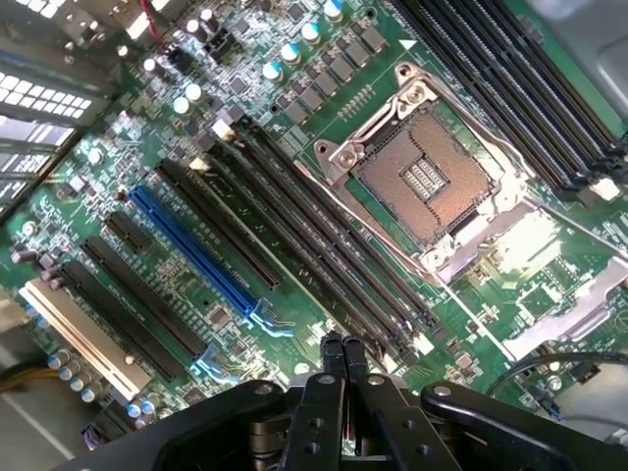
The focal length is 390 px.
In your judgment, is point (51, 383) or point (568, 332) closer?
point (568, 332)

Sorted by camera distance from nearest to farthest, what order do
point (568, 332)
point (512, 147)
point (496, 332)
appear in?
point (568, 332), point (512, 147), point (496, 332)

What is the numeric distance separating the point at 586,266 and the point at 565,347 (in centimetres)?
4.6

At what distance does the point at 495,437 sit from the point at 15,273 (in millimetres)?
256

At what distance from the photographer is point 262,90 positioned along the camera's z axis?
0.199 m

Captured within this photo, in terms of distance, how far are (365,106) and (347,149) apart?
0.024 metres

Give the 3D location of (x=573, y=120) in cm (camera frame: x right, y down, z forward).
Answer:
(13.0, -6.0, 19.1)

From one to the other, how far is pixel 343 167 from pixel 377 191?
0.071ft

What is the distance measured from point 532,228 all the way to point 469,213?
35 mm

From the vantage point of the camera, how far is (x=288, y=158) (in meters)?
0.199

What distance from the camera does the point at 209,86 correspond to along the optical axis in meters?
0.200

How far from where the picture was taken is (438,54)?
18.8cm

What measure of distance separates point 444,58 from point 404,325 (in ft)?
0.448

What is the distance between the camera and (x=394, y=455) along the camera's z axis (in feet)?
0.245

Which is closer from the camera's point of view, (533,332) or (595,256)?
(533,332)

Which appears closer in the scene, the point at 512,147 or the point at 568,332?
the point at 568,332

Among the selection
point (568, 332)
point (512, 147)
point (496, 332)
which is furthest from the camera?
point (496, 332)

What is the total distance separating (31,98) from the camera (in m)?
0.160

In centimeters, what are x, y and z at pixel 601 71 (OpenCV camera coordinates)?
(13.6, -8.0, 18.0)

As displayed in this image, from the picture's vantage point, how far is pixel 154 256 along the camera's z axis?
0.712ft

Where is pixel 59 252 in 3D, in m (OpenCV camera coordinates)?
(-0.145, 0.007, 0.218)

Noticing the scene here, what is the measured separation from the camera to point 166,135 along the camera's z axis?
0.675ft

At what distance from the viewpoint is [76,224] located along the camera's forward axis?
0.217 metres
